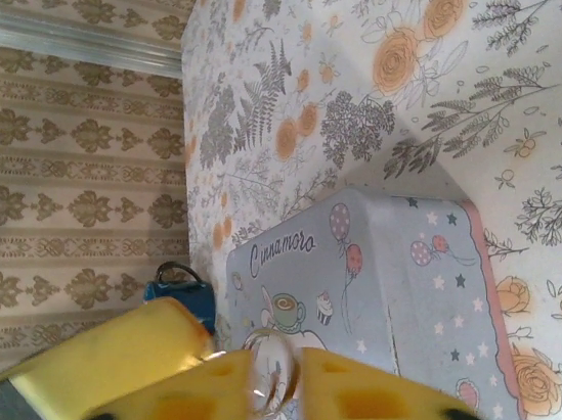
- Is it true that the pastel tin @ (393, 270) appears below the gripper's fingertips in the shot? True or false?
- False.
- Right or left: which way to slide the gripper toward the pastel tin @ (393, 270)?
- The answer is right.
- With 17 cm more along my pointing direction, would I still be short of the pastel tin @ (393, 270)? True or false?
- False.
